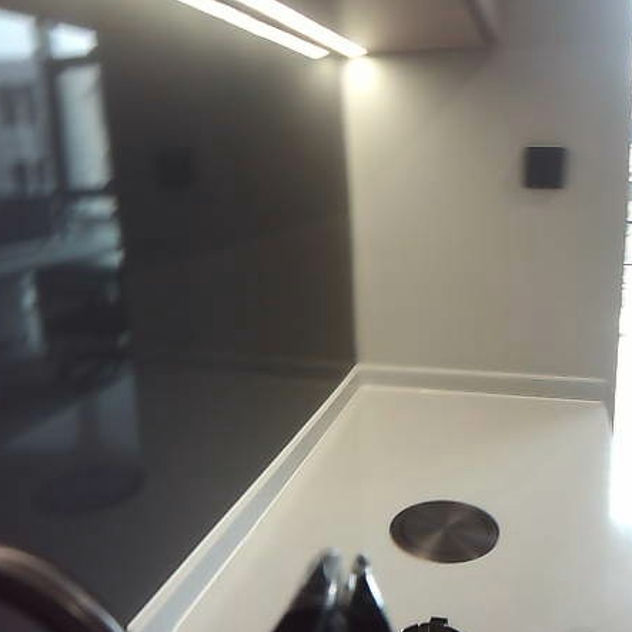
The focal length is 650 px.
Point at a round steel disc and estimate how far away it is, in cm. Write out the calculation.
Pixel: (438, 531)
Opposite edges: (390, 532), (498, 532)
Span in the image = 498 − 390 = 108 px
True span ≈ 16.7 cm
Depth = focal length × true span / span in the image = 650 × 16.7 / 108 = 100.5 cm
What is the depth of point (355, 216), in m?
1.515
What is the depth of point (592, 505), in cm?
106.6
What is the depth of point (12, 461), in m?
0.581
